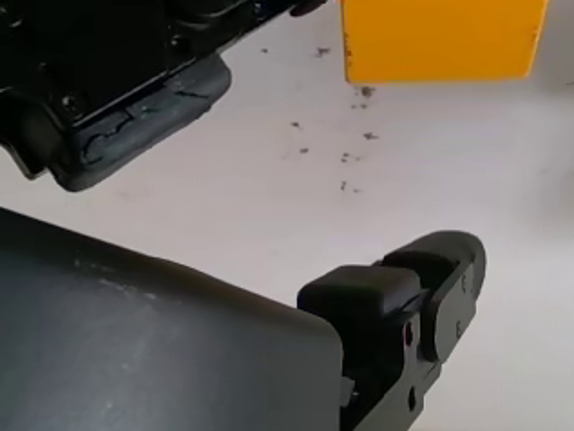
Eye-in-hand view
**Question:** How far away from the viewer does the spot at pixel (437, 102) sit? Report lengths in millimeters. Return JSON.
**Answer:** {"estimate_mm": 275}

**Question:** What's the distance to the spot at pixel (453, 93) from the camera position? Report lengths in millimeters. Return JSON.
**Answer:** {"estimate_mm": 270}

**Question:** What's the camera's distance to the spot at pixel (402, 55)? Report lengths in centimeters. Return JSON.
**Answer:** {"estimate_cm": 18.2}

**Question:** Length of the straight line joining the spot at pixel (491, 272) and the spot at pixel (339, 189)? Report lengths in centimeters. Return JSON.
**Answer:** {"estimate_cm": 12.0}

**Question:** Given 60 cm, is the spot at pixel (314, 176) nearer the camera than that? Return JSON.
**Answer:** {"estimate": true}

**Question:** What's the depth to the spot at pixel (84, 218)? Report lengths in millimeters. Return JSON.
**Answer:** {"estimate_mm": 372}

